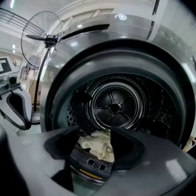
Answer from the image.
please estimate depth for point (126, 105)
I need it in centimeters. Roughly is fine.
about 52 cm

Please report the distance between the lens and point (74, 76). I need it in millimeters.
about 107 mm

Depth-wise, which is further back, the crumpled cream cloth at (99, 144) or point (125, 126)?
point (125, 126)

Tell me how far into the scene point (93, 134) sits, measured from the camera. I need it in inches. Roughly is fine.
about 12 in

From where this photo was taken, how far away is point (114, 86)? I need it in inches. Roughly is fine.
about 21 in

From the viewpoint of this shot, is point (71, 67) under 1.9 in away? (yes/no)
no

